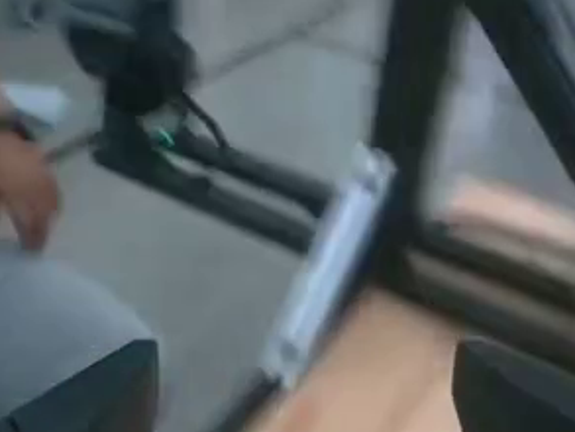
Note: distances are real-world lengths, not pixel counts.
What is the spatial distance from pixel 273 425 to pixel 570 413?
1.027 ft

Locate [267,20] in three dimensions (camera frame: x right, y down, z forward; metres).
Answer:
(-0.097, -0.890, 2.978)

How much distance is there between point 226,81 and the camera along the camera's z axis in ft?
7.90

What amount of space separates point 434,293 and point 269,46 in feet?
7.95

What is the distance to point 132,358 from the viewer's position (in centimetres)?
9.4

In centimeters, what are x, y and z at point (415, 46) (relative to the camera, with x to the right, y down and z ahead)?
(6.9, -9.2, 35.9)

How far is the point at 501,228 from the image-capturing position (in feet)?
1.68

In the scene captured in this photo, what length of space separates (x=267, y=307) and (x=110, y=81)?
0.722 feet

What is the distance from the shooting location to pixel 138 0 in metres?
0.49

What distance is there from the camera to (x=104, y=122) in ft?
1.76

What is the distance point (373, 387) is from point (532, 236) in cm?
19.7

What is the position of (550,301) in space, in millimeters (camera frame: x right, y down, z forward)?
(179, 59, 445)

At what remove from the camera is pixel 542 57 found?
13.43 inches

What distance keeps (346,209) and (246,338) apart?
109 mm

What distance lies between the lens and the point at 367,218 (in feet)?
1.39

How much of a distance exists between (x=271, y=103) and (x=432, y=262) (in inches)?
72.71

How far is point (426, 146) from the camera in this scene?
1.323 ft

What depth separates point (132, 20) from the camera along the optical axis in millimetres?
486
